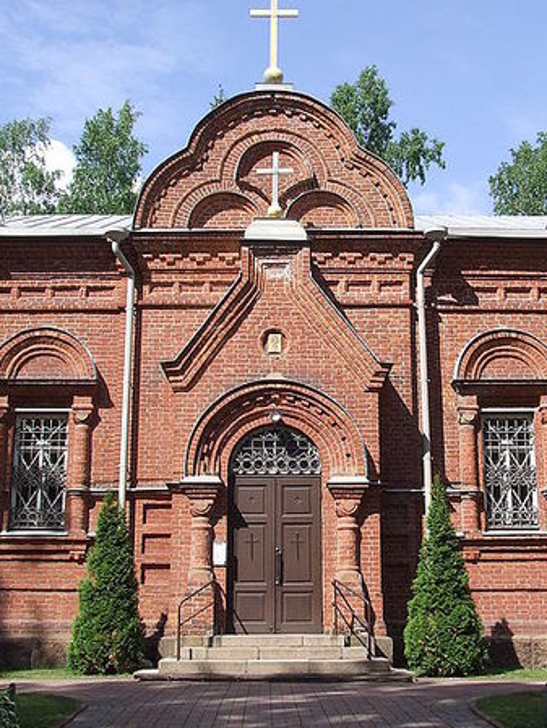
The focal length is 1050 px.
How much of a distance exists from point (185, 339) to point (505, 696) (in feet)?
22.6

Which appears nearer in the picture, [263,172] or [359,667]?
[359,667]

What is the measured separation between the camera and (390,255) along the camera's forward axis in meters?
15.4

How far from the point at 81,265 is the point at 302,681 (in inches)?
277

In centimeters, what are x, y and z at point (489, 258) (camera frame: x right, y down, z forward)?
(324, -158, 1568)

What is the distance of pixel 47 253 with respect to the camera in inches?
617

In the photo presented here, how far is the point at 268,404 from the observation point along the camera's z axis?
14140 mm

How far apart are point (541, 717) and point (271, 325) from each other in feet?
22.0

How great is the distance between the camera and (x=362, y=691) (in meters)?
11.3

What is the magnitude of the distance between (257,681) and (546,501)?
5.14 meters

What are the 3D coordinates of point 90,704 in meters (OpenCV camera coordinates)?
(-1.79, 3.33, 10.32)

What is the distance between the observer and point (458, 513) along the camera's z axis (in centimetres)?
1476

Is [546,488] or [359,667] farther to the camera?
[546,488]

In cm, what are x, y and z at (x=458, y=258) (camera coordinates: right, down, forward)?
(277, -158, 1565)

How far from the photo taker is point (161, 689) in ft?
37.6

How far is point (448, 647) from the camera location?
13080 millimetres

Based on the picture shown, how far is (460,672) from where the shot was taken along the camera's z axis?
13101mm

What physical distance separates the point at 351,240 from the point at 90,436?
4.74 meters

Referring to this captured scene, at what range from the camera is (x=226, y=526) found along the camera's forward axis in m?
13.9

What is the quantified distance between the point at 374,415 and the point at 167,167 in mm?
5065
